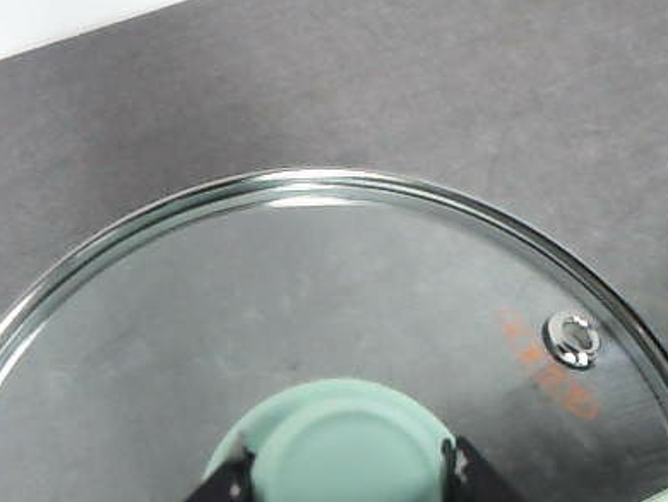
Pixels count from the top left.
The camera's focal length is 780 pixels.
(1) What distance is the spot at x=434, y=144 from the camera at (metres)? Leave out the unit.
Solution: 0.449
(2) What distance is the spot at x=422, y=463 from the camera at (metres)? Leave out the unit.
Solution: 0.109
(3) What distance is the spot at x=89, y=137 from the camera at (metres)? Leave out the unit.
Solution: 0.444
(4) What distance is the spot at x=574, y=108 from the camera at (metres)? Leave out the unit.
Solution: 0.462
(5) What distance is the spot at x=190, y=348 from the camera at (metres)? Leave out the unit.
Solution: 0.383
